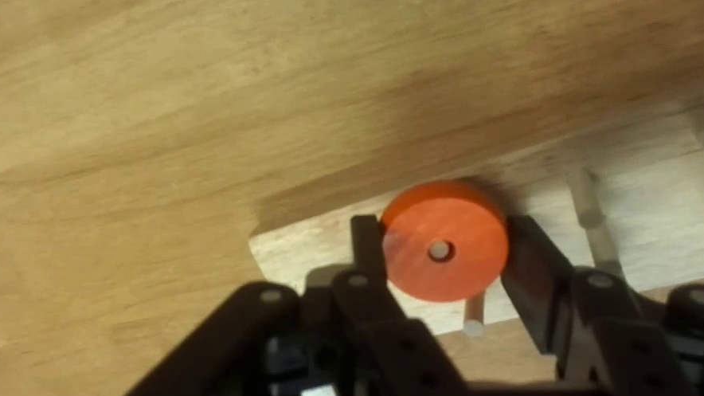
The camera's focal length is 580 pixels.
The camera sees point [256, 125] at a depth of 8 in.
The camera sees point [457, 307] at a depth of 8 in.
The camera sees point [647, 69] at a depth of 6 in.
The camera sees point [32, 0] at a depth of 8 in.
The camera sees point [343, 6] at a depth of 7 in.
The camera sees point [173, 386] at a depth of 4 in.
